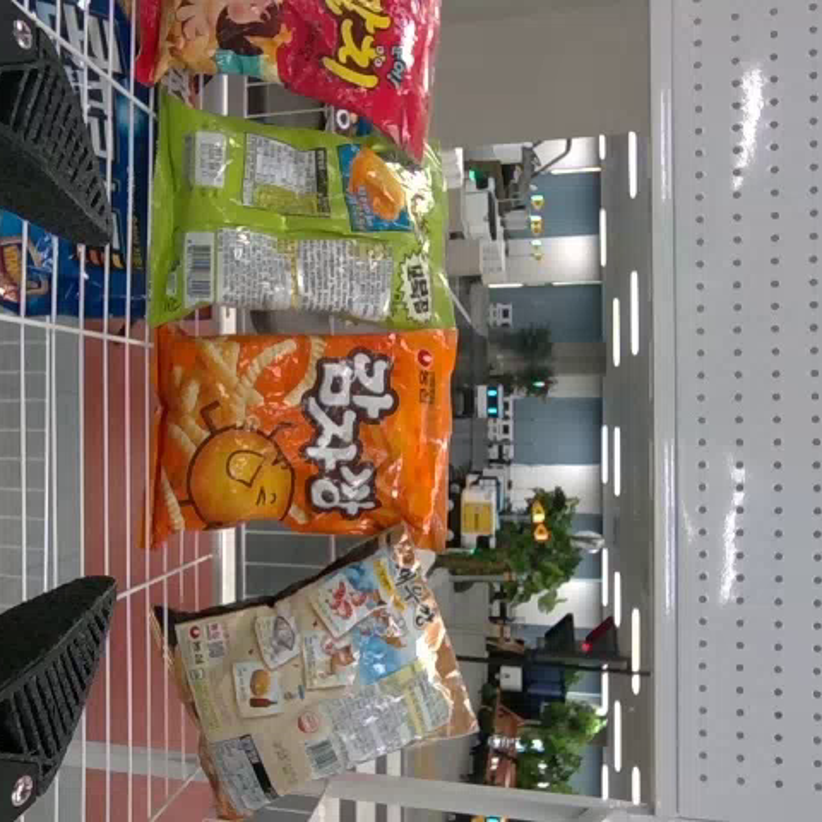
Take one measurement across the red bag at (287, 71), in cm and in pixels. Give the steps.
Actual size: about 21.4 cm
Edges: (137, 64), (432, 79)
Apparent size = sqrt((432 - 137)^2 + (79 - 64)^2) = 295 px
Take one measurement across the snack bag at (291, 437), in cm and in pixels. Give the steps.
Actual size: about 21.1 cm
Edges: (155, 435), (447, 441)
Apparent size = sqrt((447 - 155)^2 + (441 - 435)^2) = 292 px
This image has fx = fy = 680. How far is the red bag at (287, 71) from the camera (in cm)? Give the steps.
Depth = focal length * actual size / apparent size = 680 * 21.4 / 295 = 49.3 cm
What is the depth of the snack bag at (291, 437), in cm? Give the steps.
Depth = focal length * actual size / apparent size = 680 * 21.1 / 292 = 49.1 cm
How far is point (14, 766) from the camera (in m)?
0.11
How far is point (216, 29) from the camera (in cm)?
44.0
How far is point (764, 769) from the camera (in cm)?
47.3
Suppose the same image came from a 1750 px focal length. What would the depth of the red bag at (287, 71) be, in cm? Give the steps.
Depth = focal length * actual size / apparent size = 1750 * 21.4 / 295 = 126.9 cm
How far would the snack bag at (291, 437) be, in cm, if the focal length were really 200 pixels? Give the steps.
Depth = focal length * actual size / apparent size = 200 * 21.1 / 292 = 14.5 cm
